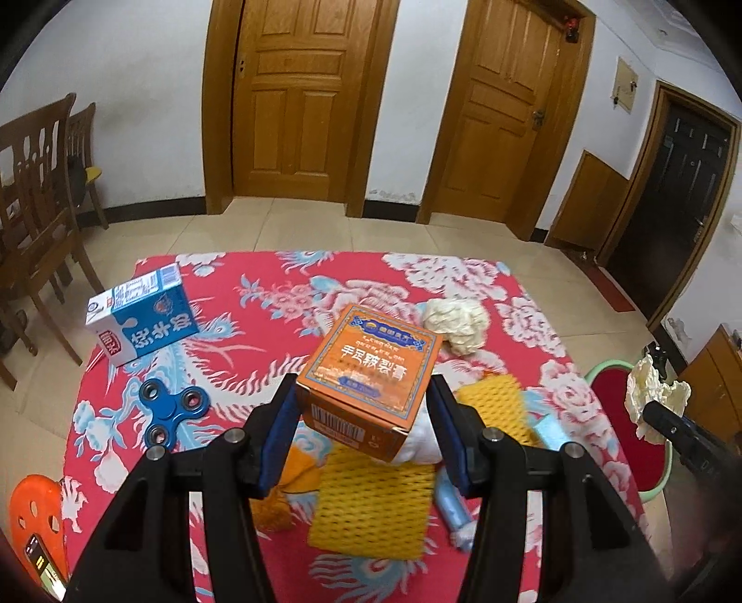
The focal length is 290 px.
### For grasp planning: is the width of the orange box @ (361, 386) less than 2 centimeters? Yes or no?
No.

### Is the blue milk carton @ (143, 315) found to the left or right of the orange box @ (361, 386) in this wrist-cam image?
Left.

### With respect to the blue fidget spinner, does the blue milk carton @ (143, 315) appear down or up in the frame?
Up.

